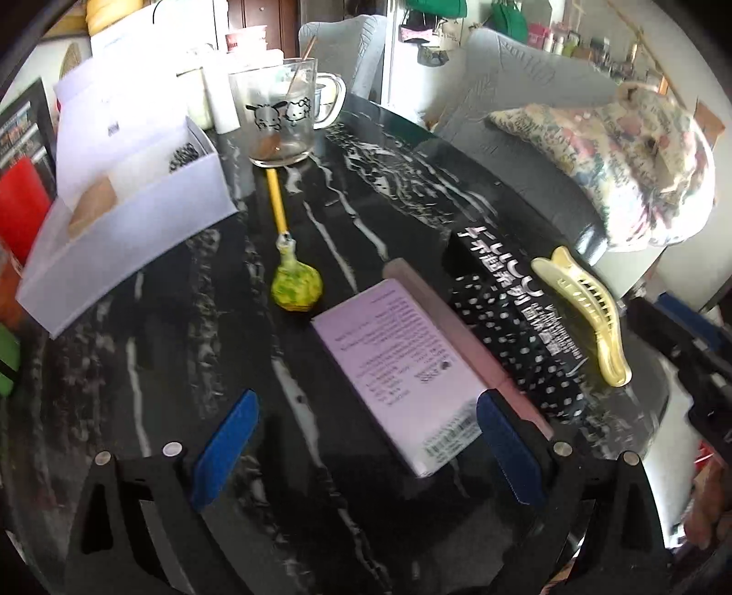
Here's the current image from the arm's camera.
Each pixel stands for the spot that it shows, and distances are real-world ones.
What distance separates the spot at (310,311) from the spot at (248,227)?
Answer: 9.6 centimeters
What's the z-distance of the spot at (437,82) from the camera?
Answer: 157.0 centimeters
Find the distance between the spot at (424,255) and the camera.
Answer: 18.5 centimeters
